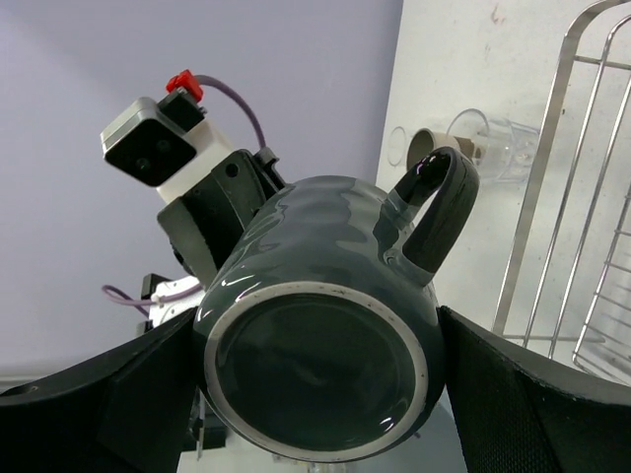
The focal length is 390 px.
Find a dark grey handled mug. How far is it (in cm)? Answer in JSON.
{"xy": [318, 340], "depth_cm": 10.6}
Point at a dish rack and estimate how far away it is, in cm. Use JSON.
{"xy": [568, 266], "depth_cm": 39.8}
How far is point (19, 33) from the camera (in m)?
0.64
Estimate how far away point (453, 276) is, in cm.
58.3
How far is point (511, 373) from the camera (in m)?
0.08
